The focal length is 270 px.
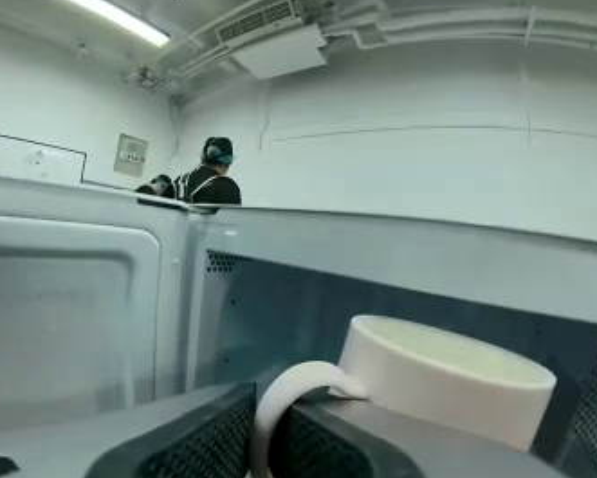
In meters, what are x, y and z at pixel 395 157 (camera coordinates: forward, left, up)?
(2.302, -0.847, 0.704)

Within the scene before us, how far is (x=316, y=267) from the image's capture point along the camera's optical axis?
153mm

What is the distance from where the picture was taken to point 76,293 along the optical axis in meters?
0.140

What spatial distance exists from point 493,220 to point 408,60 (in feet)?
5.367

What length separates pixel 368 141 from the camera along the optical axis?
244.5 cm

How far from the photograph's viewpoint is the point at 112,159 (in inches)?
129.60

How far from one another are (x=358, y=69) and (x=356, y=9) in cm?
66.3

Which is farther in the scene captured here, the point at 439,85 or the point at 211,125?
the point at 211,125

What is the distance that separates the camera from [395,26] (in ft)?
5.853

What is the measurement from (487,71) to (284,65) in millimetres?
1907

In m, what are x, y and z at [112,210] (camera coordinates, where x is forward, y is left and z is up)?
(0.149, 0.116, 0.020)

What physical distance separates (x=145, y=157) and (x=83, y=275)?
4.388 meters

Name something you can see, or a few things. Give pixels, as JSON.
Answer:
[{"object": "cup", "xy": [455, 377]}]

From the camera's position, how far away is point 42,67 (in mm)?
2216

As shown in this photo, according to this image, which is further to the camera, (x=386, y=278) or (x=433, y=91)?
(x=433, y=91)

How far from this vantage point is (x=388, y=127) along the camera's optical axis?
92.69 inches

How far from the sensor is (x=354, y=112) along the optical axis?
2544 millimetres

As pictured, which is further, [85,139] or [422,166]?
[85,139]
